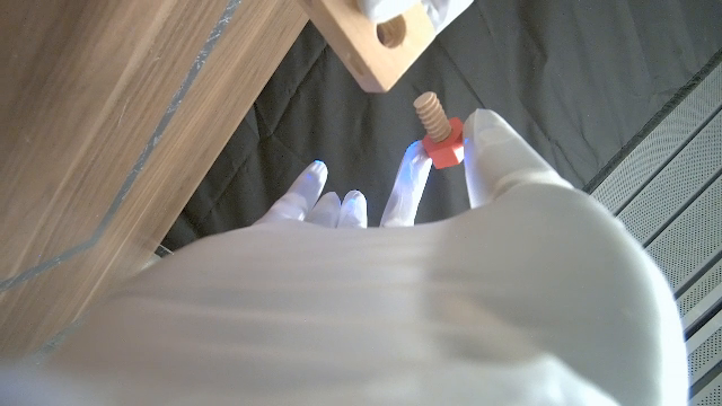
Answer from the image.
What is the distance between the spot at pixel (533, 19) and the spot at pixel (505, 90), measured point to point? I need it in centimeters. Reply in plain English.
distance from the spot at pixel (533, 19) to the spot at pixel (505, 90) is roughly 14.3 cm
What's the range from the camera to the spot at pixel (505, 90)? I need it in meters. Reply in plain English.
The camera is separated from the spot at pixel (505, 90) by 0.602 m.
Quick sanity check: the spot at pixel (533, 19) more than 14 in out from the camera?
Yes
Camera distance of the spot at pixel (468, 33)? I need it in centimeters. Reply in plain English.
The spot at pixel (468, 33) lies at roughly 55.0 cm from the camera.
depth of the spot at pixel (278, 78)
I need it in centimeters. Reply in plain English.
From the lens, the spot at pixel (278, 78) is about 52.0 cm away.
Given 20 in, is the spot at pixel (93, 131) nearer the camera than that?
Yes
